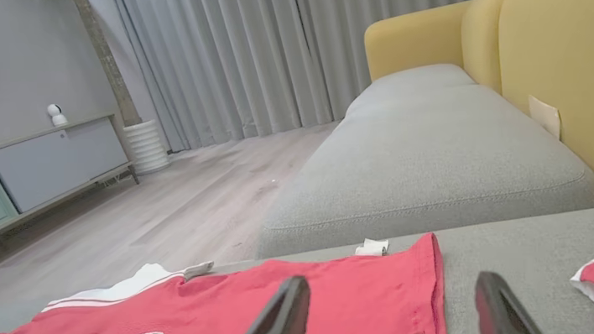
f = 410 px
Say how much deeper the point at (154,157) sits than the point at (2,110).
0.73m
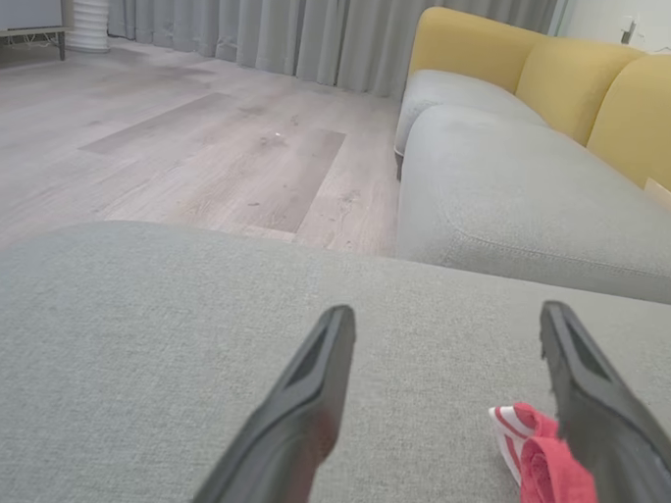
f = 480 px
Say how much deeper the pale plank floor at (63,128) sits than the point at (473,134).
0.70m
